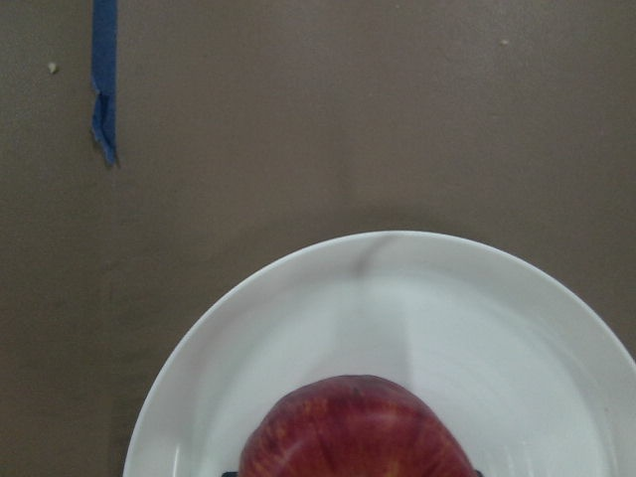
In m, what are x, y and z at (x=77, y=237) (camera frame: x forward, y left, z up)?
(0.179, 0.094, 0.001)

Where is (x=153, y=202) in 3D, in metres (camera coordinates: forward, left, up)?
(0.181, 0.064, 0.015)

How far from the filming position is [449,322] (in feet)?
0.56

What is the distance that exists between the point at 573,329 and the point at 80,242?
187mm

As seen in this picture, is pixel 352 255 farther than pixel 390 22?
No

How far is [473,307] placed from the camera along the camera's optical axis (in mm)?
171

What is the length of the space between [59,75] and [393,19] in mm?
137

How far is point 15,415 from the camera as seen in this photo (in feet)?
0.57

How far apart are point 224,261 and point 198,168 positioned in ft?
0.13

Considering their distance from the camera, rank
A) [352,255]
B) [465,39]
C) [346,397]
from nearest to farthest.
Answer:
[346,397]
[352,255]
[465,39]

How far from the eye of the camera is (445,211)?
182 millimetres

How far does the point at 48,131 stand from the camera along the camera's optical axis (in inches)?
7.19

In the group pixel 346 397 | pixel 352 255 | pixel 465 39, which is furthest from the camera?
pixel 465 39

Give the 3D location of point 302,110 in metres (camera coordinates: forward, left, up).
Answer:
(0.185, 0.006, 0.052)

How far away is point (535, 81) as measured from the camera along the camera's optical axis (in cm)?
18.8

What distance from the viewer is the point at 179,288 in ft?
0.58

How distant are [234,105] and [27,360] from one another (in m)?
0.13

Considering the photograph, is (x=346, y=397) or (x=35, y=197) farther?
(x=35, y=197)

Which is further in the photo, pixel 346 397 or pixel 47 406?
pixel 47 406

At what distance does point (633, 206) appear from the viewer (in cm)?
18.3

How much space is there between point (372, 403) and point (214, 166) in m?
0.11

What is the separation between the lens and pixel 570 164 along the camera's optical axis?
0.18 metres

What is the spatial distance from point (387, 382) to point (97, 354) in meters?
0.11
